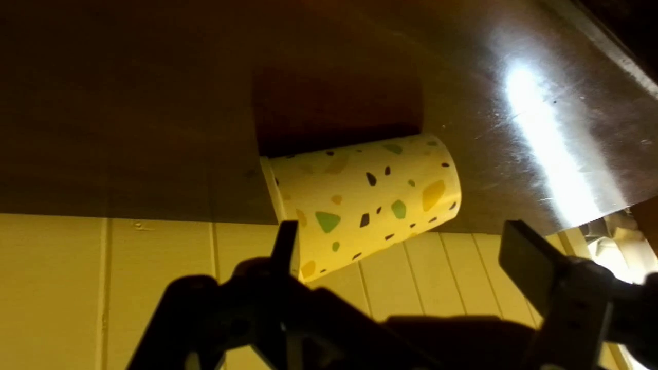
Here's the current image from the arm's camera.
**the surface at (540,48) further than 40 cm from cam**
no

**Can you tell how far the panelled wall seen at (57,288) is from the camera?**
25.6 cm

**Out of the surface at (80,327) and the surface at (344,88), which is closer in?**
the surface at (344,88)

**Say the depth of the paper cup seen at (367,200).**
20.8 cm

